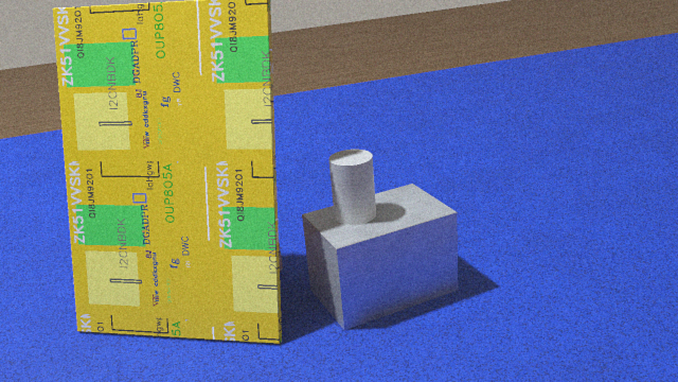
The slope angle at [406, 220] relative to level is 0 degrees.
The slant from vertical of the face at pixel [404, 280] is 0 degrees.
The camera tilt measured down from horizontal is 24 degrees.
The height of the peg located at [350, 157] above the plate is 2 in.
